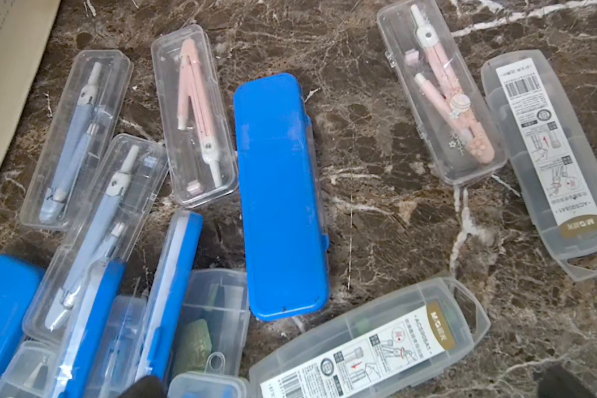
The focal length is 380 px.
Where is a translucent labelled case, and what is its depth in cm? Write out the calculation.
Pixel: (85, 115)
Edge pixels: (47, 228), (108, 49)
Size in the image = √((108 − 47)² + (228 − 49)²) = 189 px
Actual size ≈ 13.9 cm
Depth = focal length × actual size ÷ size in the image = 380 × 13.9 ÷ 189 = 27.9 cm
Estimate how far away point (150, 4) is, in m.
0.34
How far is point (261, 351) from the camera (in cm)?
23.8
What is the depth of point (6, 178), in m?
0.30
